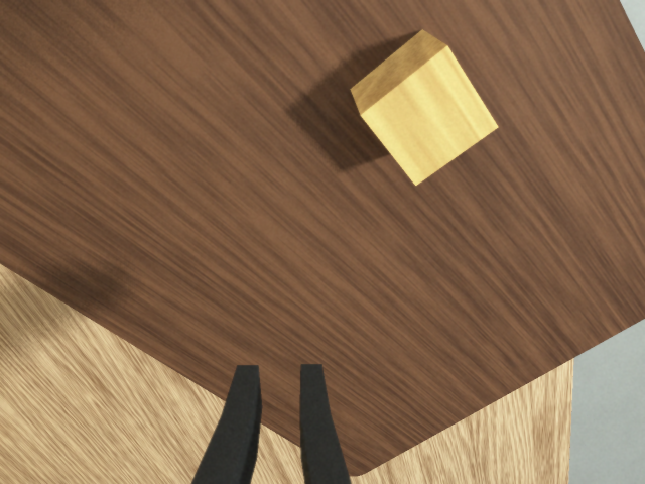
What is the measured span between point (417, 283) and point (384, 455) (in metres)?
0.17

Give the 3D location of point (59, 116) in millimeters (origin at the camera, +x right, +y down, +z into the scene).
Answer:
(-122, -58, 218)

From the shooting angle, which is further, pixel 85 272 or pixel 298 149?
pixel 85 272

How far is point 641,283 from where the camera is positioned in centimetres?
29.0

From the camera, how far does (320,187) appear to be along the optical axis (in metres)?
0.24

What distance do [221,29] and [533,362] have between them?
0.28m

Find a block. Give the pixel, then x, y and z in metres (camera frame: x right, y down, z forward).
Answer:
[422,107], at (0.039, -0.053, 0.184)

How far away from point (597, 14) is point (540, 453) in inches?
12.92

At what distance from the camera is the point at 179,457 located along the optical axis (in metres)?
0.36

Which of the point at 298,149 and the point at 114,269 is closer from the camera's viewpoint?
the point at 298,149

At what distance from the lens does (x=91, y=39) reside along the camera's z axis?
20.2 cm

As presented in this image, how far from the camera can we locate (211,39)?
0.669 feet

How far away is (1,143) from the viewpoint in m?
0.22

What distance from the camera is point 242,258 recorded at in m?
0.27

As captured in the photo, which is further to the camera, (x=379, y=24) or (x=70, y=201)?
(x=70, y=201)

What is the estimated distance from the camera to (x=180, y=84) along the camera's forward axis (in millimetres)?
213

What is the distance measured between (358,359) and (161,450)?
0.561 feet

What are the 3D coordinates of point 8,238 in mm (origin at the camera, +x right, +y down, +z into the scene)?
(-168, -2, 251)
